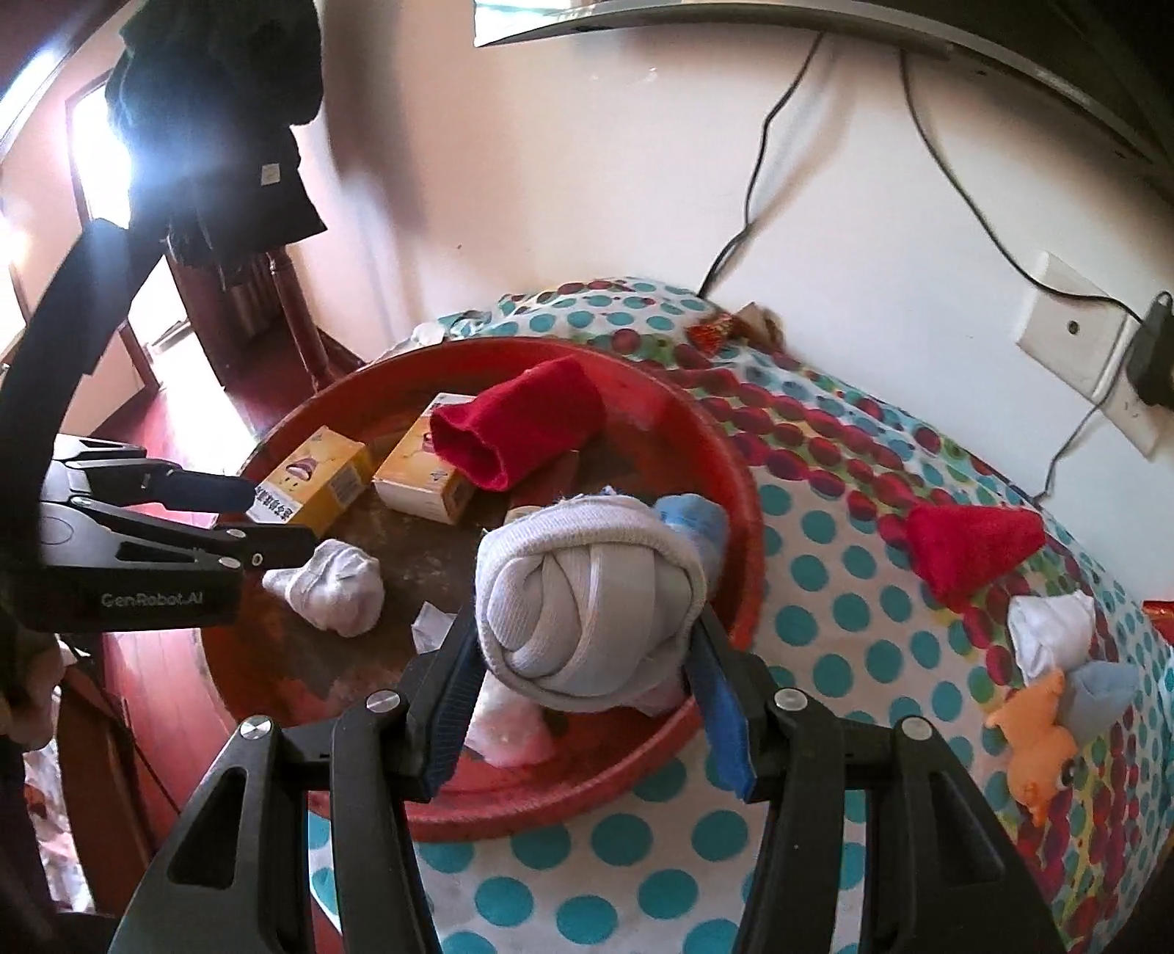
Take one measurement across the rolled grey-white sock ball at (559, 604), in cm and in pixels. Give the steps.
True span ≈ 5.4 cm
Edge pixels: (476, 608), (705, 598)
Span in pixels = √((705 − 476)² + (608 − 598)²) = 229 px
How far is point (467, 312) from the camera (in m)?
0.653
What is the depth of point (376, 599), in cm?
19.7
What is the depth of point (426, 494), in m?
0.238
